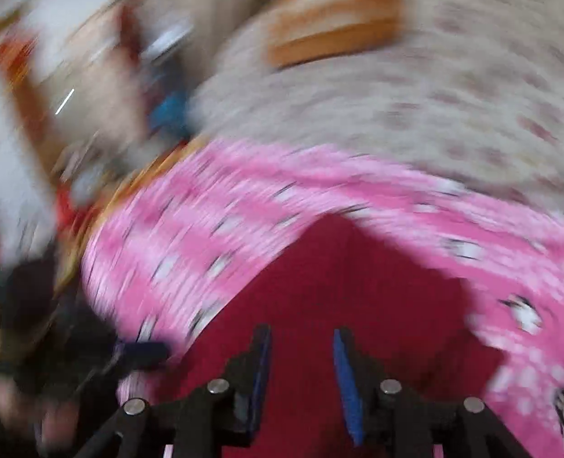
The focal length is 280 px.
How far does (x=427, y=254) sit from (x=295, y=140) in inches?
16.49

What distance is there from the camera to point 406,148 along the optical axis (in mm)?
408

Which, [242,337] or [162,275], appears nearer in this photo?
[242,337]

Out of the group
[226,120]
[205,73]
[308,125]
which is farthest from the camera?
[205,73]

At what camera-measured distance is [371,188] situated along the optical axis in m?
0.449

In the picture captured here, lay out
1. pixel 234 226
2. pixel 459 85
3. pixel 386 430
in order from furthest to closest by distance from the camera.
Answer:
pixel 234 226, pixel 459 85, pixel 386 430

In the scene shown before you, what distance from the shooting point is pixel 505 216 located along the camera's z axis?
11.26 inches

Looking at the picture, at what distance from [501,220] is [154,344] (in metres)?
0.438

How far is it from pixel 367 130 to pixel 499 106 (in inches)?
9.59

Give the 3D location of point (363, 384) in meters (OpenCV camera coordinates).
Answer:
(0.025, 0.047, 0.073)

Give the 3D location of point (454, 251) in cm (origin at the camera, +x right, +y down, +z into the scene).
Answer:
(21.1, 2.2, 29.5)

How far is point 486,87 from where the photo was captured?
300 mm

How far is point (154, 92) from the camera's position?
1.119 metres

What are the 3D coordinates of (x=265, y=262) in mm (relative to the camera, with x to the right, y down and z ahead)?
(-22, 46, 374)

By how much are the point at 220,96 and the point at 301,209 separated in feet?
2.160

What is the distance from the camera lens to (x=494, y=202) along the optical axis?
0.987 feet

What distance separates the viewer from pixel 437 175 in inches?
14.29

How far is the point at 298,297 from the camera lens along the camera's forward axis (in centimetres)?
24.5

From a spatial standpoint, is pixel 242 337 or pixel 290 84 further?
pixel 290 84

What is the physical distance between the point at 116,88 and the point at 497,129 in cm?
190.9

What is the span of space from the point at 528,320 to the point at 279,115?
66.6cm

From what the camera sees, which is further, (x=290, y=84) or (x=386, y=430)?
(x=290, y=84)

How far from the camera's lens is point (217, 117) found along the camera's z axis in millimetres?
928
